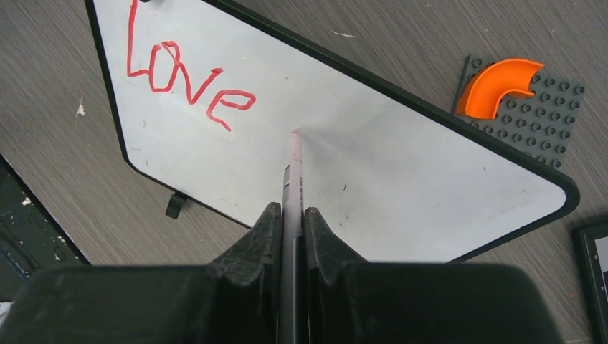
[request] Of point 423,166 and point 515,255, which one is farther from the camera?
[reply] point 515,255
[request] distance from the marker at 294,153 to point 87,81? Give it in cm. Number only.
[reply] 28.9
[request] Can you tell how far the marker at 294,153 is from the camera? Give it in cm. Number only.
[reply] 17.2
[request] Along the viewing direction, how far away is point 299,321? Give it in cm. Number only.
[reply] 8.5
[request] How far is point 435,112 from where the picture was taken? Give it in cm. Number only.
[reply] 16.1
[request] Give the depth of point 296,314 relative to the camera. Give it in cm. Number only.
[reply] 8.8
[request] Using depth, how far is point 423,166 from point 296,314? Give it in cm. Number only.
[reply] 13.4
